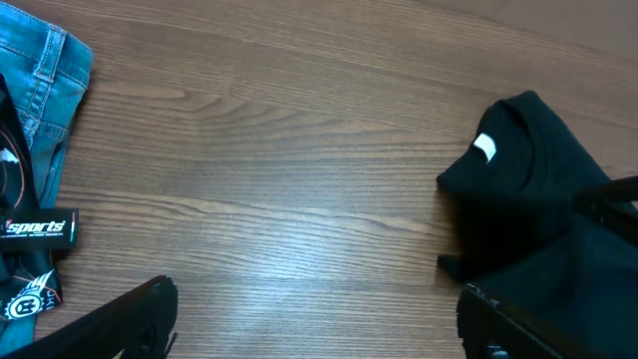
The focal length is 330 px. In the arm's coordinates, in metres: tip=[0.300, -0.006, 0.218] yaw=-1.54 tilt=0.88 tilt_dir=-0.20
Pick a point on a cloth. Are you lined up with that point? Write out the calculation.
Cloth: pixel (45, 56)
Where the gripper would land if it went straight down: (250, 306)
Offset right in the image: about -0.191 m
Offset up in the image: about 0.189 m
Image right, in the arm's axes = (cos(yaw), sin(yaw)) = (cos(-1.54), sin(-1.54)) = (0.031, -1.000)
Image up, in the arm's axes = (-sin(yaw), cos(yaw)) = (1.000, 0.031)
Move = offset right * image right + offset up * image up = -0.191 * (0.031, -1.000) + 0.189 * (1.000, 0.031) = (0.183, 0.197) m
New position = tip + move = (0.300, -0.006) + (0.183, 0.197) = (0.483, 0.191) m
Distance to move = sqrt(0.183^2 + 0.197^2) = 0.269 m
Lined up (within 0.02 m)? 0.269 >= 0.02, so no
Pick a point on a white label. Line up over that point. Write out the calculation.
White label: pixel (483, 143)
Where the gripper would land if it went straight down: (250, 306)
Offset right in the image: about 0.293 m
Offset up in the image: about 0.211 m
Image right, in the arm's axes = (cos(yaw), sin(yaw)) = (cos(-1.54), sin(-1.54)) = (0.031, -1.000)
Image up, in the arm's axes = (-sin(yaw), cos(yaw)) = (1.000, 0.031)
Move = offset right * image right + offset up * image up = 0.293 * (0.031, -1.000) + 0.211 * (1.000, 0.031) = (0.220, -0.286) m
New position = tip + move = (0.300, -0.006) + (0.220, -0.286) = (0.520, -0.292) m
Distance to move = sqrt(0.220^2 + (-0.286)^2) = 0.361 m
Lined up already (within 0.02 m)? 0.361 >= 0.02, so no
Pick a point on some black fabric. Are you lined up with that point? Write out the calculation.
Black fabric: pixel (503, 215)
Where the gripper would land if it went straight down: (250, 306)
Offset right in the image: about 0.307 m
Offset up in the image: about 0.112 m
Image right, in the arm's axes = (cos(yaw), sin(yaw)) = (cos(-1.54), sin(-1.54)) = (0.031, -1.000)
Image up, in the arm's axes = (-sin(yaw), cos(yaw)) = (1.000, 0.031)
Move = offset right * image right + offset up * image up = 0.307 * (0.031, -1.000) + 0.112 * (1.000, 0.031) = (0.122, -0.304) m
New position = tip + move = (0.300, -0.006) + (0.122, -0.304) = (0.422, -0.310) m
Distance to move = sqrt(0.122^2 + (-0.304)^2) = 0.328 m
Lined up (within 0.02 m)? 0.328 >= 0.02, so no
